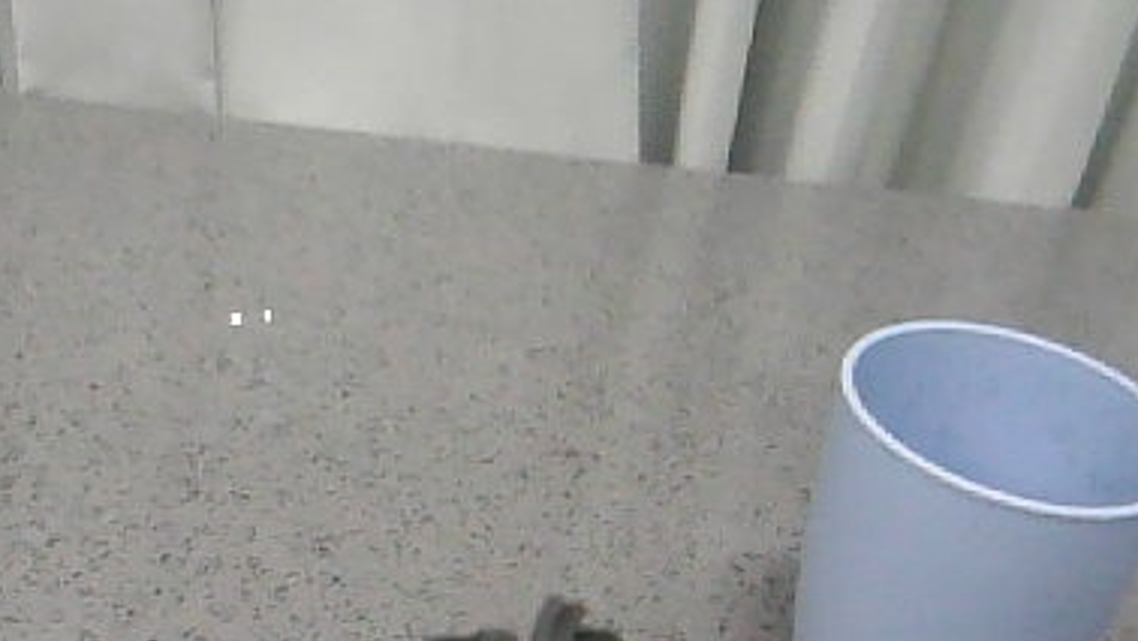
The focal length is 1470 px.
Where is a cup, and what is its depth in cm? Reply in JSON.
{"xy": [916, 627], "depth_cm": 33.2}
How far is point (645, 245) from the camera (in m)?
0.62
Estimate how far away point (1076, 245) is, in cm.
67.9
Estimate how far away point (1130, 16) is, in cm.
68.4
